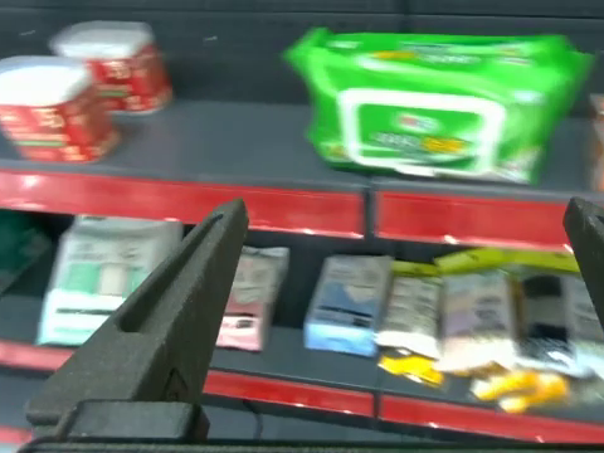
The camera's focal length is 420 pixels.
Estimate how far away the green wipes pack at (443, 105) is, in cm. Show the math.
Actual span: about 18.5 cm
Edge pixels: (313, 102), (565, 109)
Span in pixels = sqrt((565 - 313)^2 + (109 - 102)^2) = 252 px
Depth = focal length * actual span / span in pixels = 420 * 18.5 / 252 = 30.8 cm
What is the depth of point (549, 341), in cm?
59.5
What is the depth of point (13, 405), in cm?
101.8
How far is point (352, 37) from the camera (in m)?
0.341
